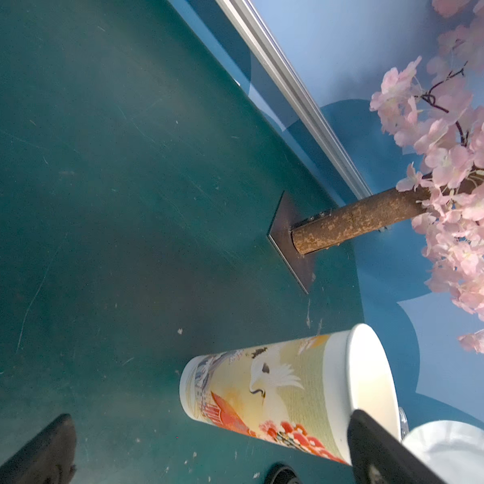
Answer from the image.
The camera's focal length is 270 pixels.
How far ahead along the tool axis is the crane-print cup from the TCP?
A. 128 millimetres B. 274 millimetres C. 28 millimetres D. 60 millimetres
D.
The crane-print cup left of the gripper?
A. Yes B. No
B.
